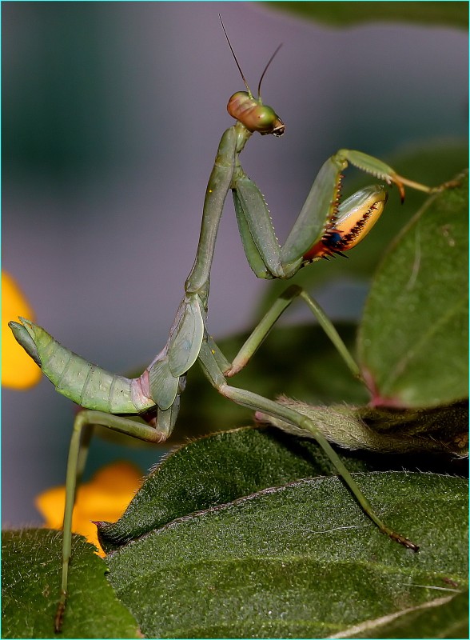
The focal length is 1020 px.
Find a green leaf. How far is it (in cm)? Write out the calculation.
Location: (216, 478)
Endpoints: (98, 526), (360, 461)
Size in pixels = √((360 − 98)² + (526 − 461)²) = 270 px
Actual size ≈ 2.9 cm
Distance from the camera = focal length × actual size / size in pixels = 1020 × 2.9 / 270 = 11.0 cm
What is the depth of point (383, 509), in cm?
10.5
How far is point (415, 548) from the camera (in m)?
0.101
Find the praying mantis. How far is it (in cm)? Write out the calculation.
Location: (192, 332)
Endpoints: (57, 630), (345, 150)
Size in pixels = √((345 − 57)² + (630 − 150)²) = 560 px
Actual size ≈ 7.3 cm
Distance from the camera = focal length × actual size / size in pixels = 1020 × 7.3 / 560 = 13.3 cm
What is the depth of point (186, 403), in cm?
14.6
